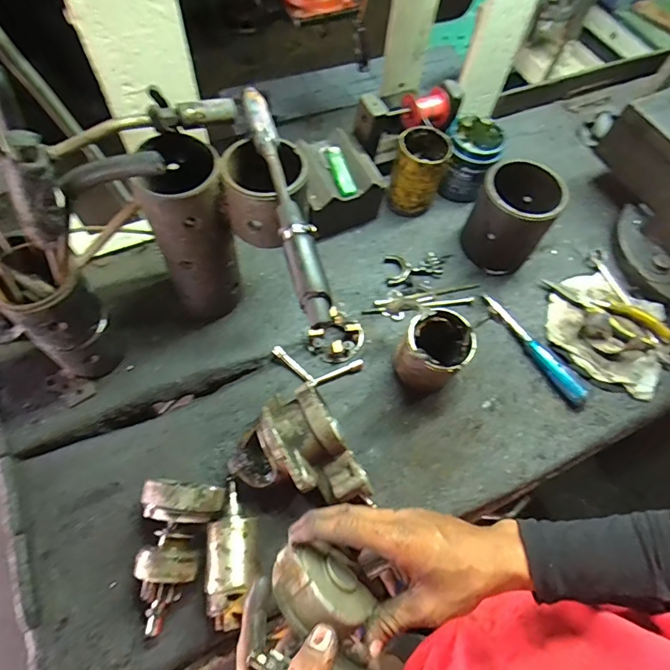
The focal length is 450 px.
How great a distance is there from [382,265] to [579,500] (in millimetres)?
1186

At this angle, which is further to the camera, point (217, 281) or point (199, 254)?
point (217, 281)

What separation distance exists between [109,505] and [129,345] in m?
0.198

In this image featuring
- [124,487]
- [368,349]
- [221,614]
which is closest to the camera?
[221,614]

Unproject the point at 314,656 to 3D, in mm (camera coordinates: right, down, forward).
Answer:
(-13, 206, 288)

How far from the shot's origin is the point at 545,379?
624mm

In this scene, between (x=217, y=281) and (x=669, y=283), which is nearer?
(x=217, y=281)

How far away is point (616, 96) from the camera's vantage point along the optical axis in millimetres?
1009

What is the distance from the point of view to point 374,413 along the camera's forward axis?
0.595m

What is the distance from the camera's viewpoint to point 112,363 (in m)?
0.581

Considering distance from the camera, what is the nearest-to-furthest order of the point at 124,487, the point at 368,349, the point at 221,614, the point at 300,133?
the point at 221,614 → the point at 124,487 → the point at 368,349 → the point at 300,133

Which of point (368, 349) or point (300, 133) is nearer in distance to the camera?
point (368, 349)

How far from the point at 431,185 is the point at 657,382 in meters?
0.424

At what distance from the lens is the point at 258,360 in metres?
0.616

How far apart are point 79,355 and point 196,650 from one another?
0.347 m

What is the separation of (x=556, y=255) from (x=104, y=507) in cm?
74.6

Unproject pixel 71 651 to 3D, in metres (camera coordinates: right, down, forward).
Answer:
(-0.266, 0.319, 0.452)

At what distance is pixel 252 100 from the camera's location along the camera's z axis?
460 millimetres

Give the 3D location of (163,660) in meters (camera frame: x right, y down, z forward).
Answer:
(-0.178, 0.337, 0.464)

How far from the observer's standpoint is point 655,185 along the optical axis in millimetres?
689

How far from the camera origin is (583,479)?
142.8 centimetres

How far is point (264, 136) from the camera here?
44.5 cm

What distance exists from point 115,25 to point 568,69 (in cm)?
102.6
